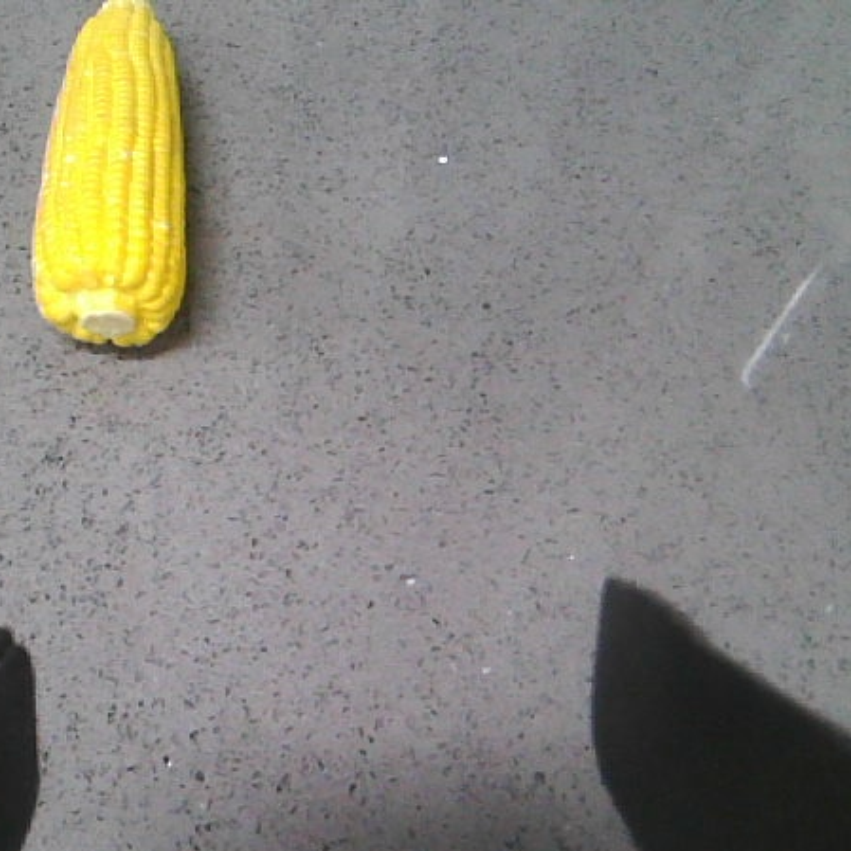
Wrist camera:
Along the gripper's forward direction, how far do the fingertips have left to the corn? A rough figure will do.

23 cm.

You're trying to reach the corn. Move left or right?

Left.

